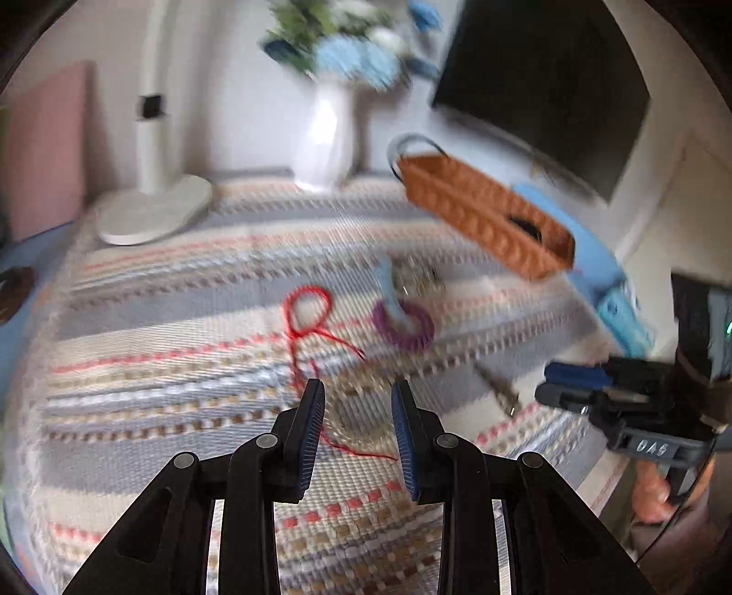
The range from the camera to the spot at pixel (410, 258) is 0.308 metres.
Between the spot at pixel (495, 158) and the spot at pixel (201, 263), the lens is nearest to the spot at pixel (201, 263).
Along the camera's viewing axis, the spot at pixel (336, 265) is 0.272 metres out.
Between the spot at pixel (237, 442) and the spot at pixel (499, 447), the object deeper in the scene is the spot at pixel (499, 447).
The spot at pixel (562, 183) sits 0.679 metres from the camera.
